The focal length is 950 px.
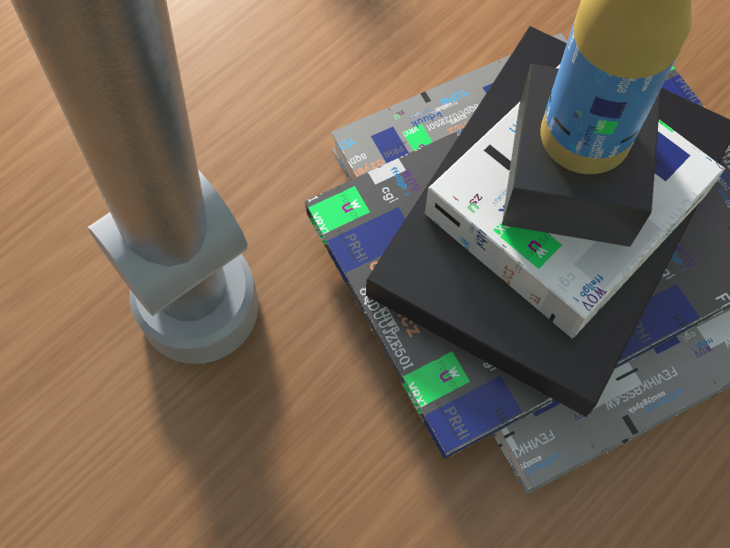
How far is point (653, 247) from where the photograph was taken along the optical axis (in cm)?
48.7

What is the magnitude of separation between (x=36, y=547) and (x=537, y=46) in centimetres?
40.0

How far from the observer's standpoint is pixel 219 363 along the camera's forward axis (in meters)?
0.55

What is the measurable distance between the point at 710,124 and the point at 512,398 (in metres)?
0.20

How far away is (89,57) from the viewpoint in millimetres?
259

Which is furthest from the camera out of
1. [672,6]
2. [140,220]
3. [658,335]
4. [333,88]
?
[333,88]

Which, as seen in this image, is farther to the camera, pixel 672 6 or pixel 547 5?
pixel 547 5

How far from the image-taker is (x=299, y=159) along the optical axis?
0.60 m

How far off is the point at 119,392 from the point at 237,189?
0.473 ft

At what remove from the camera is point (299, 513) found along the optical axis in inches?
20.29

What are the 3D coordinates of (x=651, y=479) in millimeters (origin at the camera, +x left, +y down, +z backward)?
(-159, 113, -523)

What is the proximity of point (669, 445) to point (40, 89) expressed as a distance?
450mm

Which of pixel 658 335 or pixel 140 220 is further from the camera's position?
pixel 658 335

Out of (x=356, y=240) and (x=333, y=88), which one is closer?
(x=356, y=240)

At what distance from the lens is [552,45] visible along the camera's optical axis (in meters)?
0.56

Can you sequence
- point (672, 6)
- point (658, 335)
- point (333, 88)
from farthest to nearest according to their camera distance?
point (333, 88) → point (658, 335) → point (672, 6)

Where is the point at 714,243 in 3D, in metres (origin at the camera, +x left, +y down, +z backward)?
(-0.199, -0.017, -0.539)

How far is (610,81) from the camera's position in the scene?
0.38 m

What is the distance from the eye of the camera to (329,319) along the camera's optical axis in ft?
1.84

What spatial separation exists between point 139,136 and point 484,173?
0.23m

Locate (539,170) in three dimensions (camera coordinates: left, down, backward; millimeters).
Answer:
(-83, -49, -449)

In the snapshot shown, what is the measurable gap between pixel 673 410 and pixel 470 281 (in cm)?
13.3

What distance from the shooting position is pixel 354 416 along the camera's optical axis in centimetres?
53.7
